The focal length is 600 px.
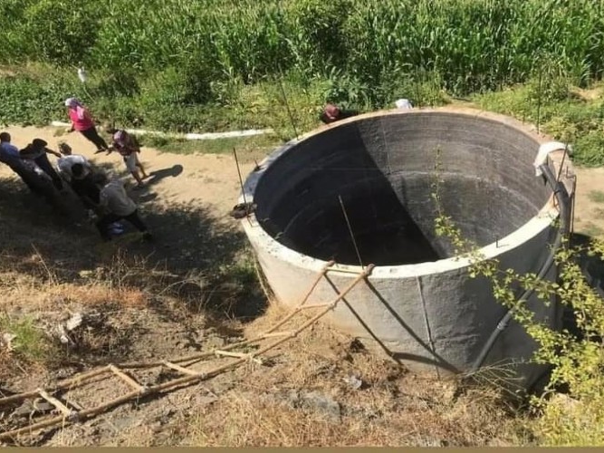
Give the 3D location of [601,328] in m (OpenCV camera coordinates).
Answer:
(1.90, 0.64, 3.75)

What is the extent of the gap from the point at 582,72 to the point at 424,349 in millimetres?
6478

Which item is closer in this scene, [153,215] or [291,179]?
[291,179]

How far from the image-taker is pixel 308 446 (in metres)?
4.08

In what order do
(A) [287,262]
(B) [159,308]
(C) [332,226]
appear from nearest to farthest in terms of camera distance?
1. (A) [287,262]
2. (B) [159,308]
3. (C) [332,226]

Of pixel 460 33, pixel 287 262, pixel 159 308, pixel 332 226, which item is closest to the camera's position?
pixel 287 262

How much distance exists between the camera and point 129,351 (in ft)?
16.8

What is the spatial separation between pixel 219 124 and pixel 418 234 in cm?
428

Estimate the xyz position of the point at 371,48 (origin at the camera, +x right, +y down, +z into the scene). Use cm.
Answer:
(122, -310, 1037)

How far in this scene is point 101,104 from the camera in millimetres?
11071

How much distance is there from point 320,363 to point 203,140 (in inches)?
238

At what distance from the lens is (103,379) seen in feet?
15.3

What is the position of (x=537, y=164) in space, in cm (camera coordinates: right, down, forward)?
(214, -56, 540)

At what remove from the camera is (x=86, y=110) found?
9467mm

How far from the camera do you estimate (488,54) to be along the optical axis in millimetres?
9748

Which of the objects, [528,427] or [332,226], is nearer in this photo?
[528,427]

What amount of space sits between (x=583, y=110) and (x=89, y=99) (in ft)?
28.3

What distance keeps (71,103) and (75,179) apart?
6.53ft

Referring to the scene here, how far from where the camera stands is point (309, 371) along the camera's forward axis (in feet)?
16.0

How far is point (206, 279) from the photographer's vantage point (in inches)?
284

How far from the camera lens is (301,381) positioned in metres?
4.77

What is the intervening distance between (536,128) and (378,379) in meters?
3.24

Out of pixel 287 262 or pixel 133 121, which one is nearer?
pixel 287 262
